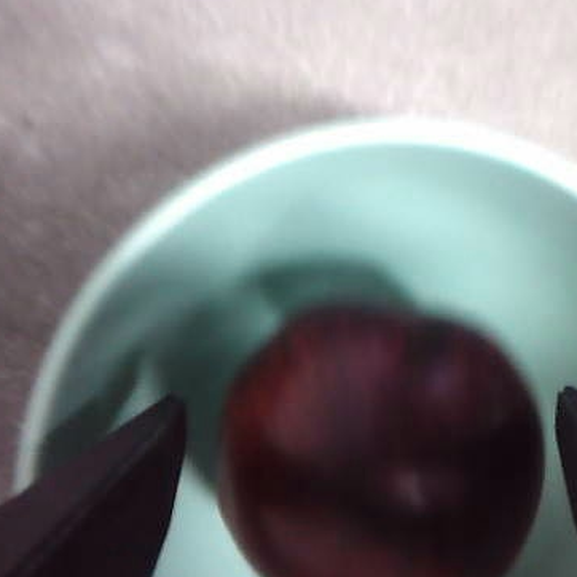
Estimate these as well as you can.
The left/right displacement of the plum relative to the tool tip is 0.1 cm right.
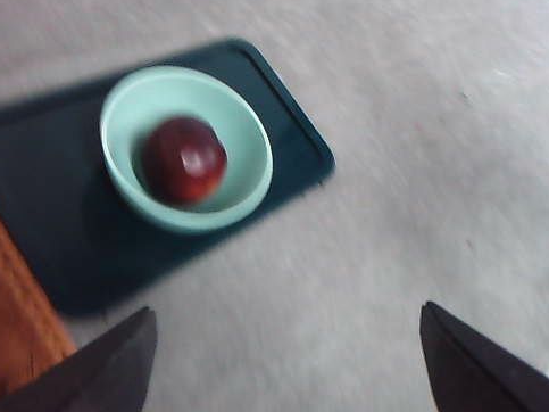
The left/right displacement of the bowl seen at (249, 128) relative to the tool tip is 3.3 cm left.
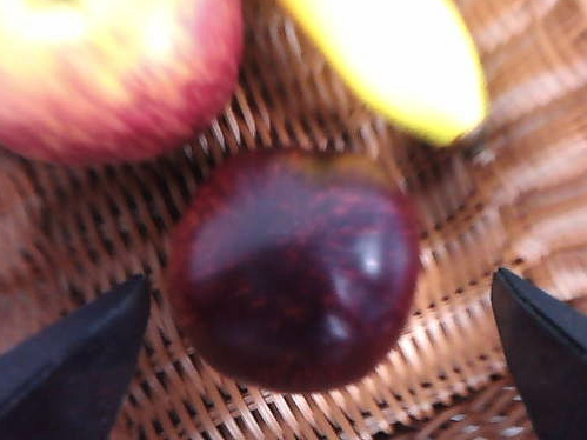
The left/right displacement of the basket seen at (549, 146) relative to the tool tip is 6.2 cm right.
